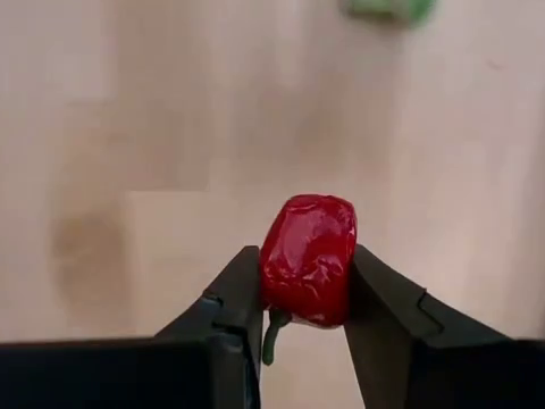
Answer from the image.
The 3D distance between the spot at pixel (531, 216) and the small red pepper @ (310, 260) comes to 6.4 inches.
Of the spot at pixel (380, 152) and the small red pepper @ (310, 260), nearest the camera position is the small red pepper @ (310, 260).
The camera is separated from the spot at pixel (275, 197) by 7.6 inches.
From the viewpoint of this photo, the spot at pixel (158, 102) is 7.1 inches away.
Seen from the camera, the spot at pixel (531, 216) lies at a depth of 7.6 inches.
